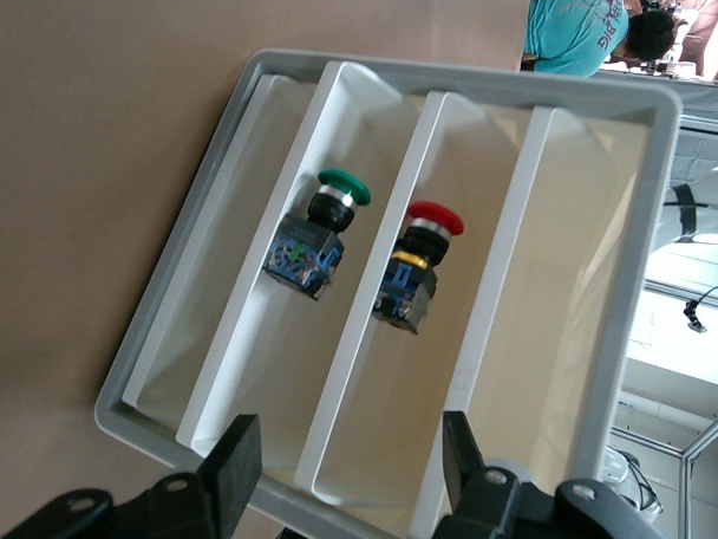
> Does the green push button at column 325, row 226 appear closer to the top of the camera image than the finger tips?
Yes.
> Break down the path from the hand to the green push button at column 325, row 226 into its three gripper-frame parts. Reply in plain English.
Reaching the green push button at column 325, row 226 means the fingers travel 1.0 inches to the left, 2.9 inches up and 5.0 inches forward.
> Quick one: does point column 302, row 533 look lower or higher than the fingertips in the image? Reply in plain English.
In the image, point column 302, row 533 appears lower than the fingertips.
